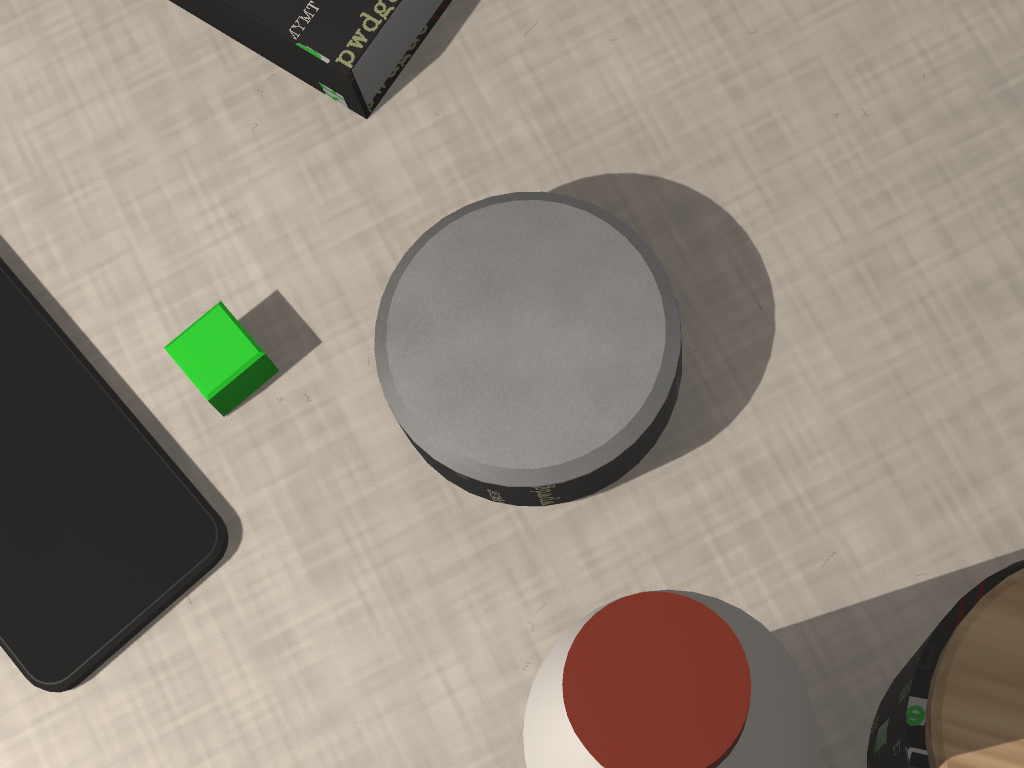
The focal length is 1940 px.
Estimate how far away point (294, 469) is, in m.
0.564
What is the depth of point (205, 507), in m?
0.555
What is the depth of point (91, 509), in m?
0.558
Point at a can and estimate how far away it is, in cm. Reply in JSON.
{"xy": [530, 348], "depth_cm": 52.9}
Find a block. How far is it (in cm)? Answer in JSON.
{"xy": [221, 359], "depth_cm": 55.2}
